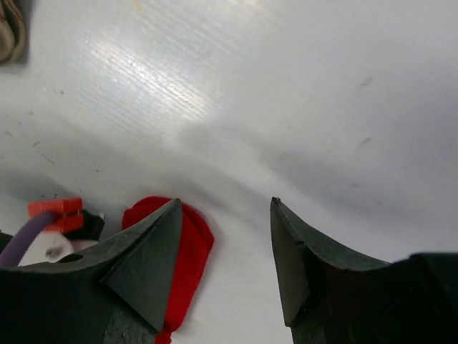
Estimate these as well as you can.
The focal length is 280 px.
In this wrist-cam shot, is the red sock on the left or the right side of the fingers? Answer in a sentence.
Horizontally, the red sock is offset from the gripper to the left.
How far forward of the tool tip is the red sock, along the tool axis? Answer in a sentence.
Ignoring sideways offset, the red sock is ahead of the fingertips along the gripper's axis by 0.021 m.
